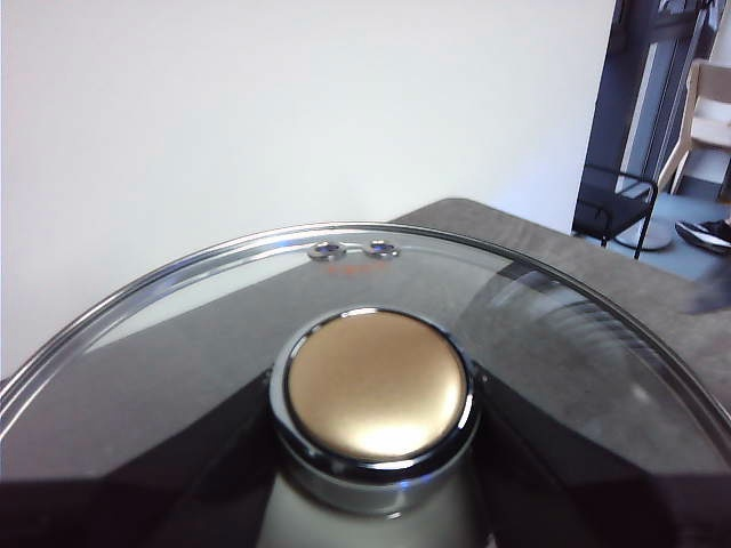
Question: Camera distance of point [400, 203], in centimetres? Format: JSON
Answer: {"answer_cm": 109.4}

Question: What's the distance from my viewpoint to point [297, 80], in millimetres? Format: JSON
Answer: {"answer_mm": 799}

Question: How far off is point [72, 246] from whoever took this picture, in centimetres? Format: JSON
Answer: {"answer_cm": 68.0}

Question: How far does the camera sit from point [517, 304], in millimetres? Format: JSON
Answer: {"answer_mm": 182}

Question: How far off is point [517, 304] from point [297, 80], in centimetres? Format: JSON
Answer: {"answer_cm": 71.1}

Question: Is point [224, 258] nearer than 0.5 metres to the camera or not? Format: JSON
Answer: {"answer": true}

